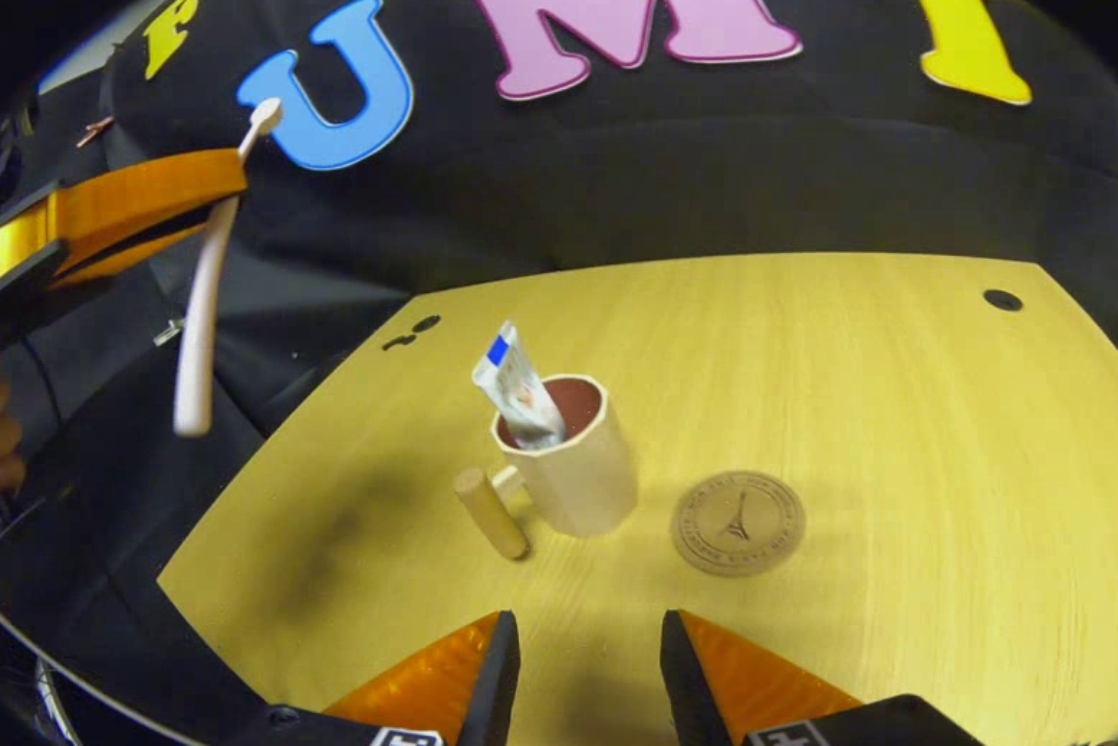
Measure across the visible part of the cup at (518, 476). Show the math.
Actual size ≈ 10.6 cm
Opposite edges: (461, 498), (623, 438)
Apparent size = √((623 - 461)² + (498 - 438)²) = 173 px
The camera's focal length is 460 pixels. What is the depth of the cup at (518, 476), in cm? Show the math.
Depth = focal length · actual size / apparent size = 460 · 10.6 / 173 = 28.2 cm
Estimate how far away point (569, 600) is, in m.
0.281
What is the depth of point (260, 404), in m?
0.922
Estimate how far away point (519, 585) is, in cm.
30.2
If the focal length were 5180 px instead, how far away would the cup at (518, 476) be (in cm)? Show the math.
Depth = focal length · actual size / apparent size = 5180 · 10.6 / 173 = 317.4 cm
